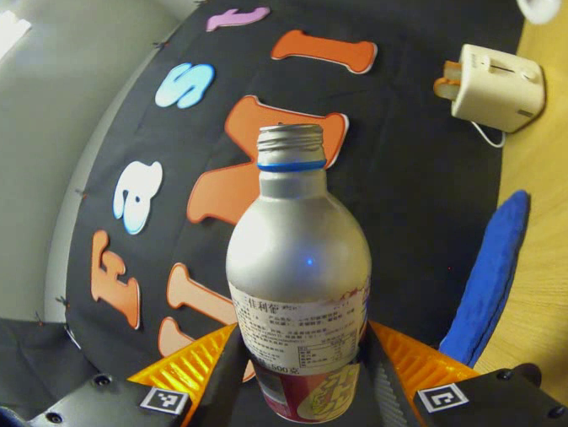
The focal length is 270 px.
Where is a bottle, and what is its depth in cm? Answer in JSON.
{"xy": [297, 266], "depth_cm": 8.4}
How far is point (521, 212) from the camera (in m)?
0.302
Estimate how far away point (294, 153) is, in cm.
8.9
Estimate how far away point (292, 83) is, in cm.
58.8
